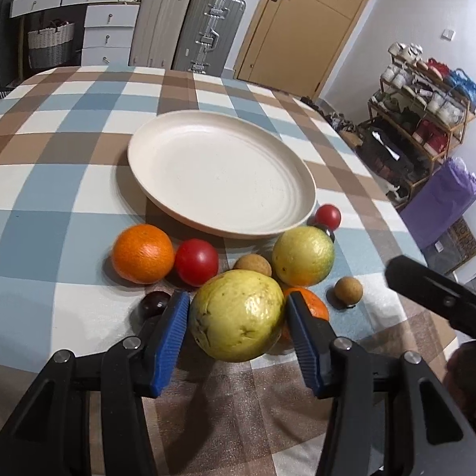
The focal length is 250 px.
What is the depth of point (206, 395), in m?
0.126
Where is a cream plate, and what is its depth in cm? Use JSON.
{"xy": [216, 172], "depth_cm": 25.4}
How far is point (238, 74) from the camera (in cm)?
195.1
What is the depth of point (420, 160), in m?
1.202
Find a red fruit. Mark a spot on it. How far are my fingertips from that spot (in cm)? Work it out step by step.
Where the fingertips would meet: at (236, 296), depth: about 13.1 cm
Red fruit: at (196, 256), depth: about 15.5 cm
Forward = object depth - fingertip depth = 15.5 - 13.1 = 2.4 cm
Right of the fingertips: about -2.6 cm
Down from the fingertips: about -1.9 cm
Total distance = sqrt(forward^2 + right^2 + down^2) = sqrt(2.4^2 + (-2.6)^2 + (-1.9)^2) = 4.0 cm
